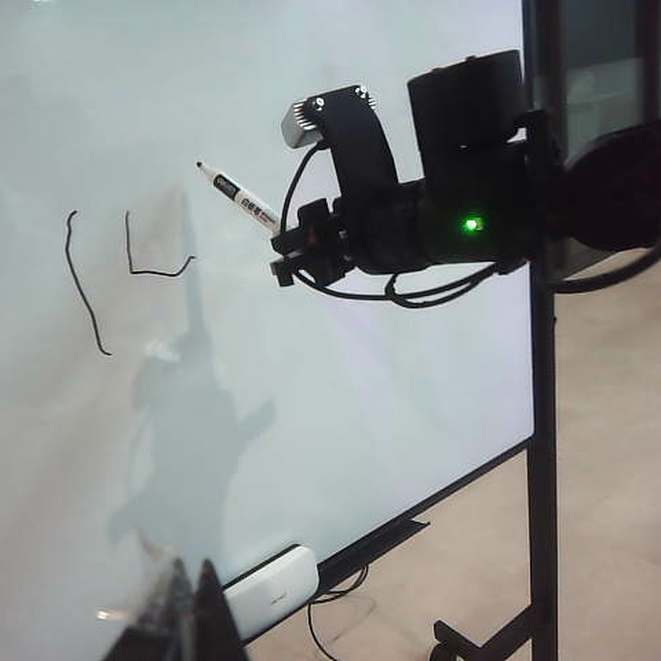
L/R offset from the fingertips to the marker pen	2 centimeters to the right
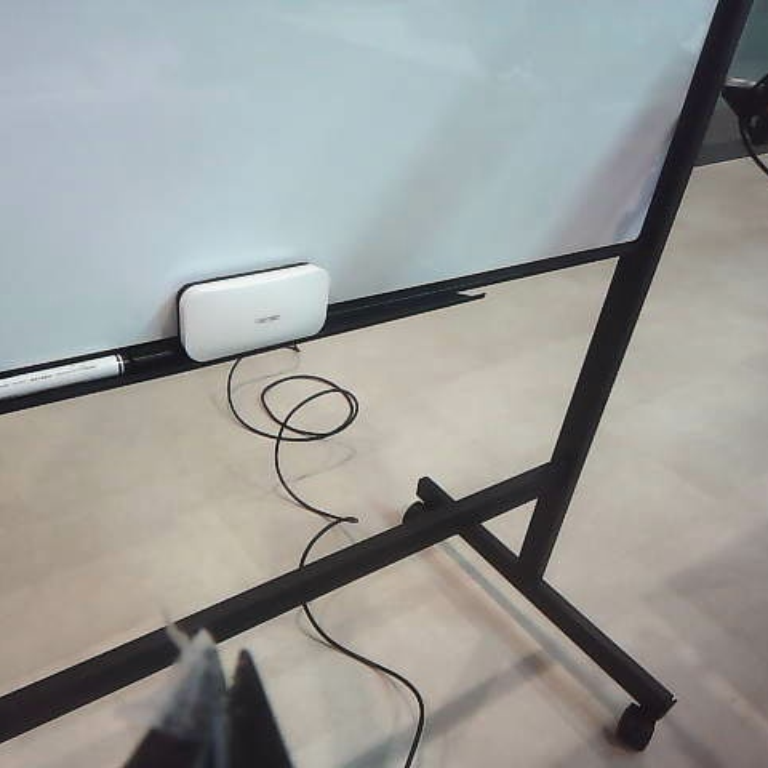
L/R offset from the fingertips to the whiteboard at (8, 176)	17 centimeters to the left
